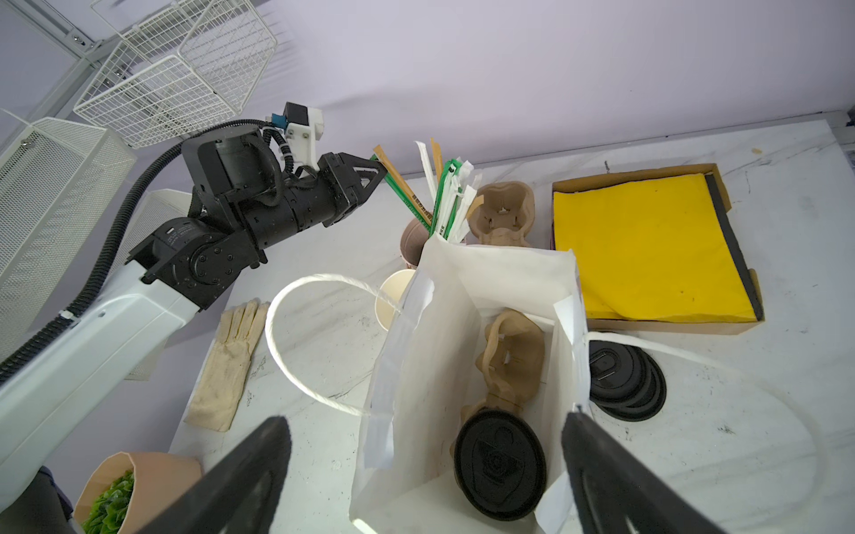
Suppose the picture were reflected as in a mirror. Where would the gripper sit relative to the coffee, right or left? right
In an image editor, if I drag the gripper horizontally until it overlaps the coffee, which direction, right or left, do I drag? right
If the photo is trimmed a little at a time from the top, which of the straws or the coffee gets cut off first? the straws
